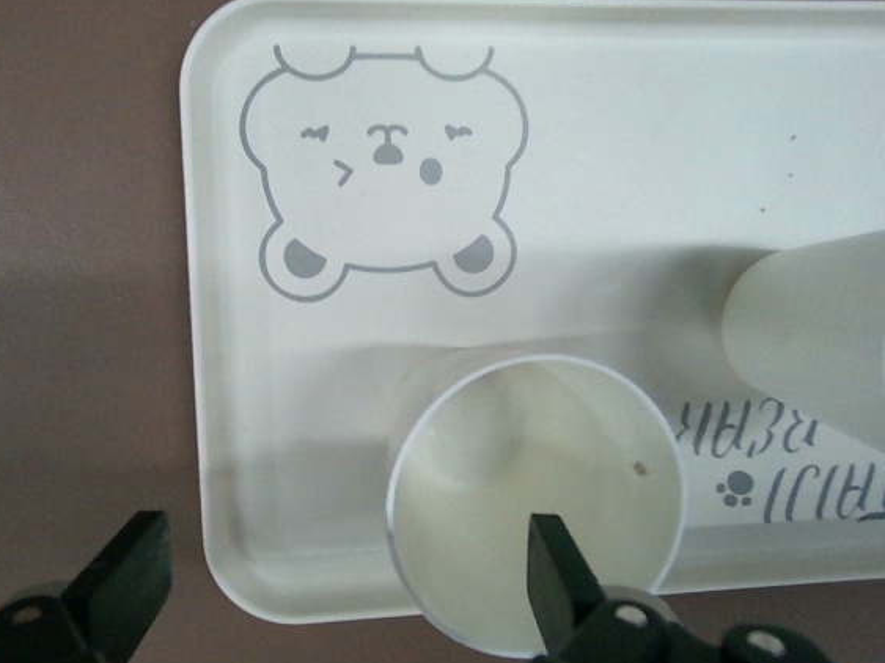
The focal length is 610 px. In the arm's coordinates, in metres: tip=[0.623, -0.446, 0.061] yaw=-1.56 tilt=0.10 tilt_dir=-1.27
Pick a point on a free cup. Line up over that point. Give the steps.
Free cup: at (805, 335)
Going straight down, the gripper lands at: (342, 473)
Gap right in the image ≈ 0.144 m
Gap up in the image ≈ 0.052 m
Image right, in the arm's axes = (cos(yaw), sin(yaw)) = (cos(-1.56), sin(-1.56)) = (0.011, -1.000)
Image up, in the arm's axes = (-sin(yaw), cos(yaw)) = (1.000, 0.011)
Move = gap right · image right + gap up · image up = 0.144 · (0.011, -1.000) + 0.052 · (1.000, 0.011) = (0.054, -0.143) m
Goal = tip + move = (0.623, -0.446) + (0.054, -0.143) = (0.677, -0.589) m
Length of the move = √(0.054² + (-0.143)²) = 0.153 m
Lined up already (within 0.02 m)? 0.153 ≥ 0.02, so no
